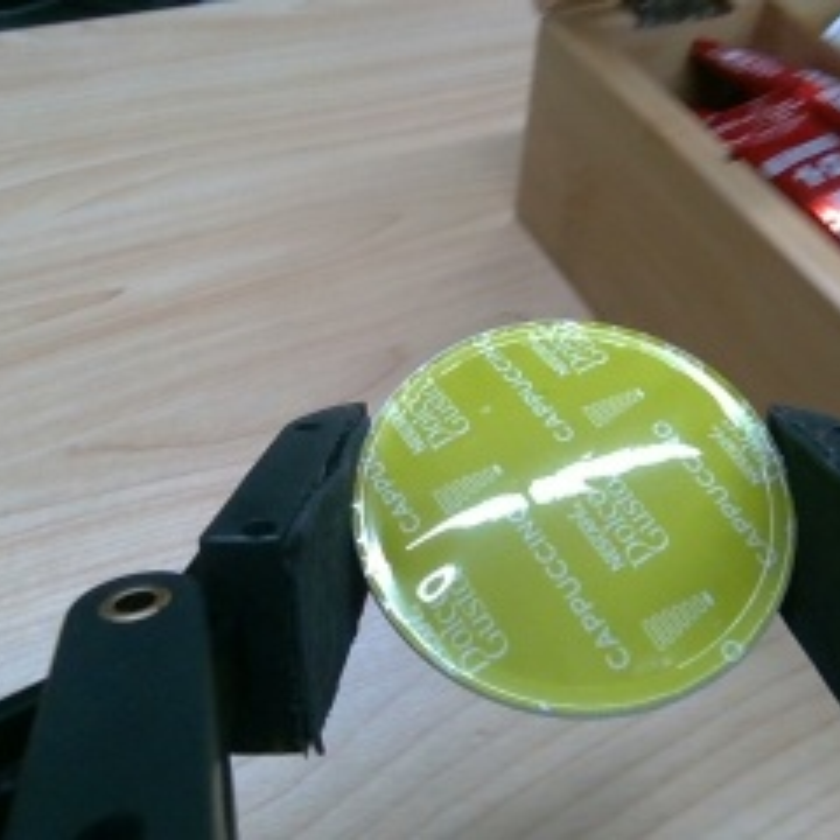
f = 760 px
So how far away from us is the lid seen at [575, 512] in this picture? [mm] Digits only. 78
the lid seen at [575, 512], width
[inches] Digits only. 1.8
